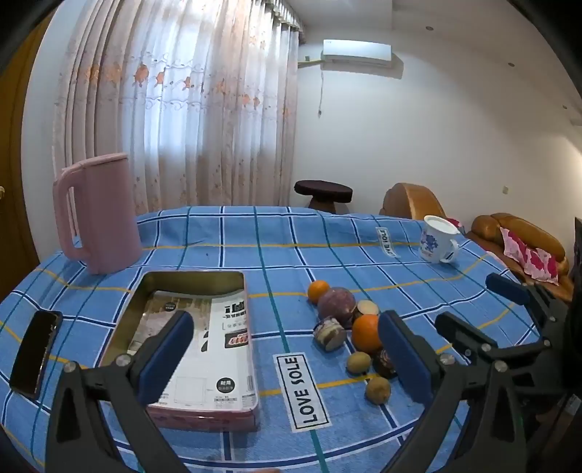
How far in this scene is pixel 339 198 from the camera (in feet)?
6.95

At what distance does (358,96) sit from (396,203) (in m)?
1.45

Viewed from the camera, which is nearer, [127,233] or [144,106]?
[127,233]

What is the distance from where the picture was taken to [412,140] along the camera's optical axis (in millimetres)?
2026

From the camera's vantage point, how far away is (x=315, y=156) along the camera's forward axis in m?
2.51

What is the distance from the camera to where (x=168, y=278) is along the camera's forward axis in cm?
28.8

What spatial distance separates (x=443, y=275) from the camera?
0.42 meters

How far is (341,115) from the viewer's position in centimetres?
220.4

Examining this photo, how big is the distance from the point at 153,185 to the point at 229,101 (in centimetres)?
82.2

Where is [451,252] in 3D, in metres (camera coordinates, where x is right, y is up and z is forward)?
(0.414, -0.009, 0.436)

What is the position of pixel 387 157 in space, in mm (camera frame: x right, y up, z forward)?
(1187, 1055, 2225)

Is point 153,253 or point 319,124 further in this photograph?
point 319,124

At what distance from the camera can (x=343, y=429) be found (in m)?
0.15

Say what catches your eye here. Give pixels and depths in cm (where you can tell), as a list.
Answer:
- pink metal tin [192, 348]
- black phone [35, 351]
- pink kettle [96, 215]: 28.3 cm

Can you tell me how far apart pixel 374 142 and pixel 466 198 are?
4.486 ft

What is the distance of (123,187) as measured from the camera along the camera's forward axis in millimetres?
316

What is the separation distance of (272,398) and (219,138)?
1.52 meters
